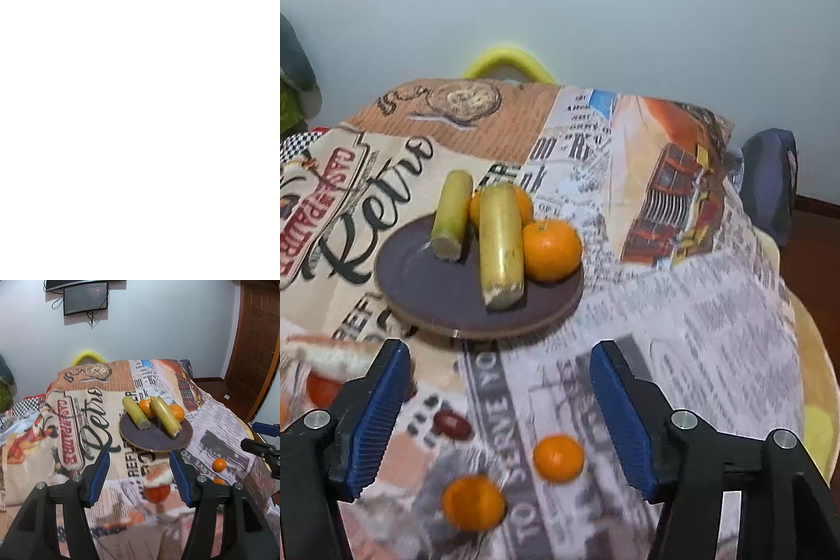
[request] In this picture, how far from the camera is the dark round plate seen at (444,293)?
[reply] 12.4 in
[request] Of the spot at (308,478) and the spot at (302,236), which has the smaller depth?
[reply] the spot at (308,478)
[request] Which would the camera see as farther away: the small dark red fruit seen at (453,425) or the spot at (566,209)?
[reply] the spot at (566,209)
